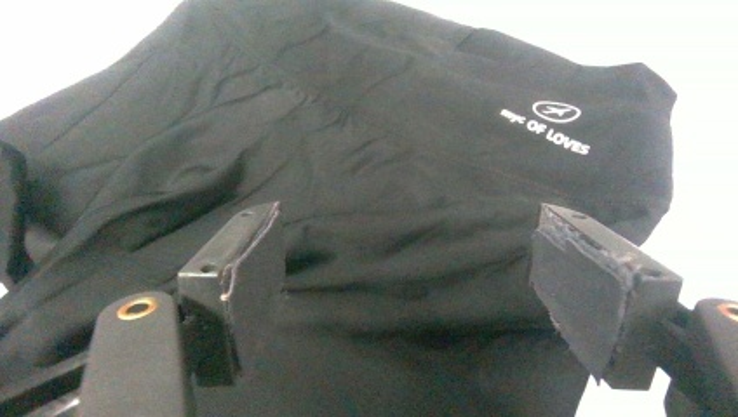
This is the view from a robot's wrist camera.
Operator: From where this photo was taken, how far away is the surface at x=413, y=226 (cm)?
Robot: 17.6
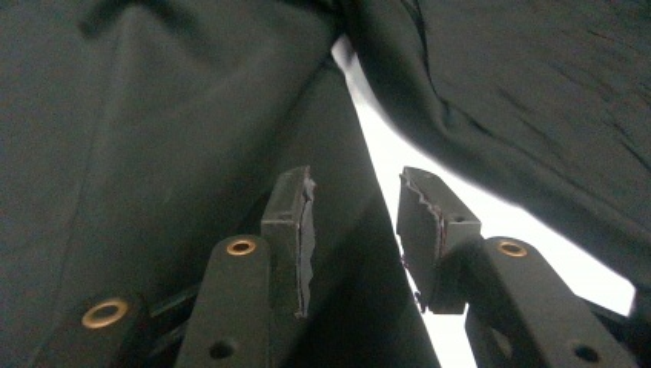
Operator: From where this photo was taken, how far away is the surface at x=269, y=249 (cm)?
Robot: 7.6
